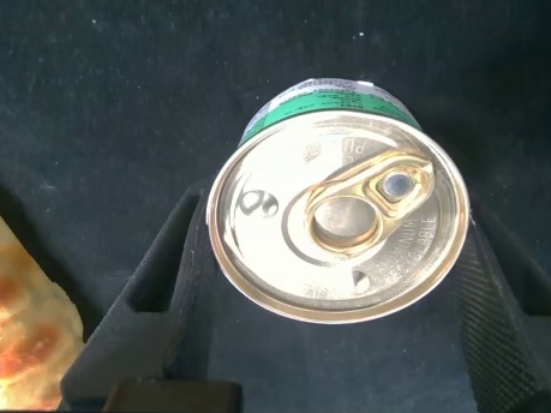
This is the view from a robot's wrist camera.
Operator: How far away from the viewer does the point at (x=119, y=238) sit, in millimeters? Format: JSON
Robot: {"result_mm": 149}
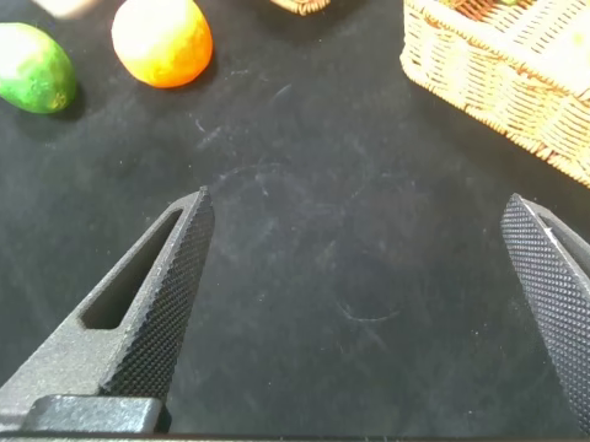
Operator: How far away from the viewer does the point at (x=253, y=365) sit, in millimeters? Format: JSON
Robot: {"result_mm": 244}
